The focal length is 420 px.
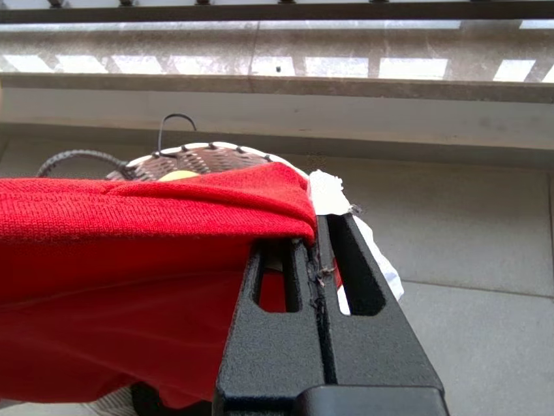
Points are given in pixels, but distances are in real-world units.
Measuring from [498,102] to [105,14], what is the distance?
62.3 centimetres

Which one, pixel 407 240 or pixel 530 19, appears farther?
pixel 407 240

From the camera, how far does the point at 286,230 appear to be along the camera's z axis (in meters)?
0.11

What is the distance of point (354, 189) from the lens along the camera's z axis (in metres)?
0.86

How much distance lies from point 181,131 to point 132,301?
2.563 feet

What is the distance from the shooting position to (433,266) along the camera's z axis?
0.78 meters

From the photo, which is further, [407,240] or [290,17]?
[407,240]

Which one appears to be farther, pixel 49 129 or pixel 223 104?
pixel 49 129

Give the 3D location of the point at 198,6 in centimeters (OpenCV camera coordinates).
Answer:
(-11.9, -30.4, 62.6)

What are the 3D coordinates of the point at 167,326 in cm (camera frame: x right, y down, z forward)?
(-3.6, 3.9, 13.8)

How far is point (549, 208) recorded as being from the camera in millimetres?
780

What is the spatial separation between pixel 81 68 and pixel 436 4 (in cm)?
56.6

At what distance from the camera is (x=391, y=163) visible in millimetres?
858

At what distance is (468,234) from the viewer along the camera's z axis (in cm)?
78.9

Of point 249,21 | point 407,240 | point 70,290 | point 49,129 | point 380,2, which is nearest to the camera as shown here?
point 70,290

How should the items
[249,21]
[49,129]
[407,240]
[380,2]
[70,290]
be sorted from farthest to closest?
[49,129], [407,240], [249,21], [380,2], [70,290]

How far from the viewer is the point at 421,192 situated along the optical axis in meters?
0.83

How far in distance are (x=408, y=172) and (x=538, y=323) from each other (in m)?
0.34

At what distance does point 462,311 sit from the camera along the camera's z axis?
74.8 cm

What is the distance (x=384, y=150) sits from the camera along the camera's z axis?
0.82 metres

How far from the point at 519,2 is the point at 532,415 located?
0.62m

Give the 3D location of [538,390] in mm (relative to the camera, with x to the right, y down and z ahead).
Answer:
(421, 293, 692)

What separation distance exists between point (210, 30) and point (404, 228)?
0.50 meters
